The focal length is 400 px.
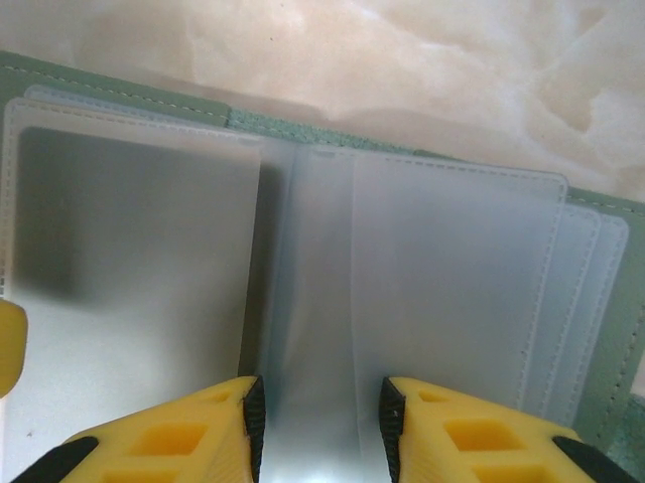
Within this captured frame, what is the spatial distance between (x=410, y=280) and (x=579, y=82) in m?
0.056

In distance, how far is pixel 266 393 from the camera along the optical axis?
0.091m

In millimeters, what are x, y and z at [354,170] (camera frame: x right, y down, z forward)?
(7, -16, 83)

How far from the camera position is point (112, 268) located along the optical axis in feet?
0.291

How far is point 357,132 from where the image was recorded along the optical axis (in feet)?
0.299

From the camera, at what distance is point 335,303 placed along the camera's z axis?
86mm

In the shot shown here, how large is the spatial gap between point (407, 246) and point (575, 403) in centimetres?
5.0

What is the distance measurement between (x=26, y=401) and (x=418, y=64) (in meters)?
0.124

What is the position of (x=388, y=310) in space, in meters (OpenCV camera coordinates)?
(0.014, 0.014, 0.085)

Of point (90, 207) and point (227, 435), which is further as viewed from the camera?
point (90, 207)

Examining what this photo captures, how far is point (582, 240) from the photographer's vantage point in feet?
0.263

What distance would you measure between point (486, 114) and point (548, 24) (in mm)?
22

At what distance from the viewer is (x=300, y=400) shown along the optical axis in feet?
0.293

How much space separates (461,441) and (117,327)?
0.250ft

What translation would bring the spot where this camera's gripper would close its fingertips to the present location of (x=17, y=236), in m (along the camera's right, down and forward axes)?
(-0.073, -0.037, 0.000)

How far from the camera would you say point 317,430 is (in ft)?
0.295

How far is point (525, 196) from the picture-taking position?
0.081 metres

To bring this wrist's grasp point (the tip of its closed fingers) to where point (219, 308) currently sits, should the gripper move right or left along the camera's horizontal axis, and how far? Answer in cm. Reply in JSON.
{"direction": "left", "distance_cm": 2.4}

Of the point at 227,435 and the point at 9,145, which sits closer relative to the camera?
the point at 227,435

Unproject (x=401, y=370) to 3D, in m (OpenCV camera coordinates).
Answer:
(0.017, 0.027, 0.087)

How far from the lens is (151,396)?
0.092 m

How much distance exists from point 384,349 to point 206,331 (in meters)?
0.040

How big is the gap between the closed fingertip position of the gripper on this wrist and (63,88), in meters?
0.098
